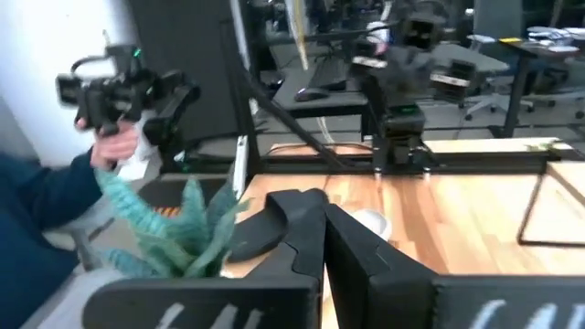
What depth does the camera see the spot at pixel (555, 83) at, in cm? Roughly 316.5 cm.
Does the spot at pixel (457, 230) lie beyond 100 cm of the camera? No
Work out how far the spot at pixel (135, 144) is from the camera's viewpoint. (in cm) Close to 63.2 cm.
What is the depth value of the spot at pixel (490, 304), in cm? Around 3.6 cm.
